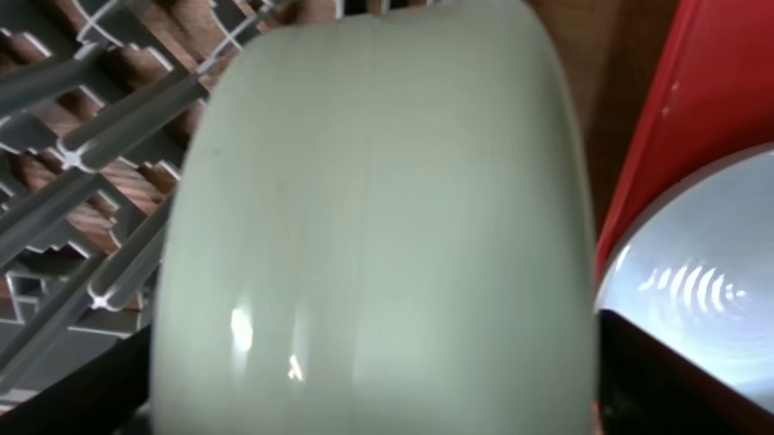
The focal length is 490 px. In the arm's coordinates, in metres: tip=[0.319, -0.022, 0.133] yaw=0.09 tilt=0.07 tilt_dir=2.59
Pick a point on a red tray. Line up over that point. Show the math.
Red tray: at (768, 56)
Going straight down, the gripper lands at: (406, 116)
Gap right in the picture ≈ 0.153 m
Gap up in the picture ≈ 0.031 m
Picture right, in the arm's axes = (cos(yaw), sin(yaw)) = (cos(0.09), sin(0.09)) = (0.996, 0.090)
Picture up, in the arm's axes = (-sin(yaw), cos(yaw)) = (-0.090, 0.996)
Move = gap right * picture right + gap up * picture up = 0.153 * (0.996, 0.090) + 0.031 * (-0.090, 0.996) = (0.150, 0.045) m
Target = tip + move = (0.319, -0.022) + (0.150, 0.045) = (0.469, 0.023) m
Distance to move = sqrt(0.150^2 + 0.045^2) = 0.157 m
Already lined up (within 0.02 m)? 0.157 >= 0.02, so no
